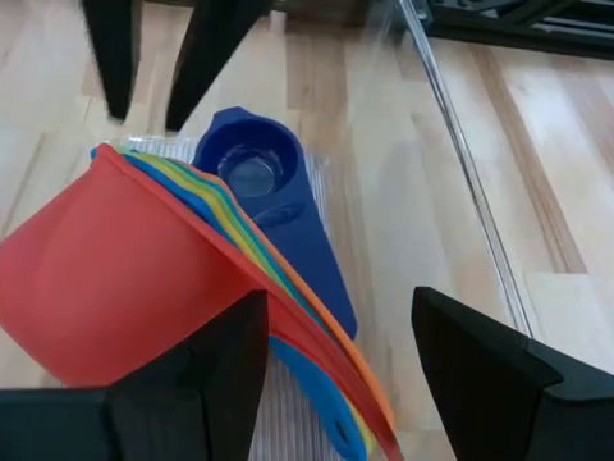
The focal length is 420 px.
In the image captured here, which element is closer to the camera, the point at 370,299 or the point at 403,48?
the point at 370,299

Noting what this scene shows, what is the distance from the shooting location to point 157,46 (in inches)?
11.00

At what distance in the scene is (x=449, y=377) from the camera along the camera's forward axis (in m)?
0.085

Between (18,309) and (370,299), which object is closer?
(18,309)

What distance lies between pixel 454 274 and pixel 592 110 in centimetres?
21.0

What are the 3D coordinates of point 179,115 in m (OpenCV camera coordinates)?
(-0.034, -0.031, 0.111)

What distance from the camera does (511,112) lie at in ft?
1.002

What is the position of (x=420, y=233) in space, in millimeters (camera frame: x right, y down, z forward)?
(63, 2, 232)

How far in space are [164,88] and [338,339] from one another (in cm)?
20.6

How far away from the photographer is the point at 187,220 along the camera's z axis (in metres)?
0.113

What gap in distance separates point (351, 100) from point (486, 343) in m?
0.236

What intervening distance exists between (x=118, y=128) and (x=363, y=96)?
16.0 centimetres

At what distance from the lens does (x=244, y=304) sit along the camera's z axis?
0.305 feet

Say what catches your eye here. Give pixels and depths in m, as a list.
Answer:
- dark blue cup (266, 173): 0.206 m

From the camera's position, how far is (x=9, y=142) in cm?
21.8

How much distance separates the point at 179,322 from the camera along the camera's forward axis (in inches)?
4.45

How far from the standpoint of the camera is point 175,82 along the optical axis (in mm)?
104

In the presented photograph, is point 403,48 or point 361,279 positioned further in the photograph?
point 403,48
